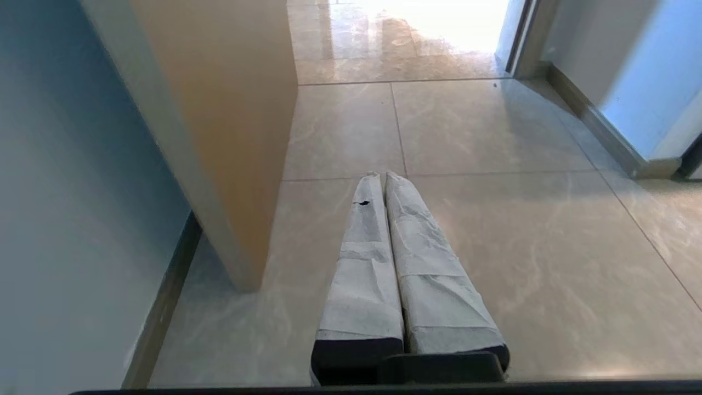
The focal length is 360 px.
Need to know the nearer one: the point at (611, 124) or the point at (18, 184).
the point at (18, 184)
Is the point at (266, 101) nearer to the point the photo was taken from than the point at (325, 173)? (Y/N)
Y
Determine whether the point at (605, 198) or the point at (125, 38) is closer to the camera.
the point at (125, 38)
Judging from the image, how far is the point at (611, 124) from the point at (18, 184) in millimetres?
about 1517 mm
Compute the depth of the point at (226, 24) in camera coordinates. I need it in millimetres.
about 703 mm
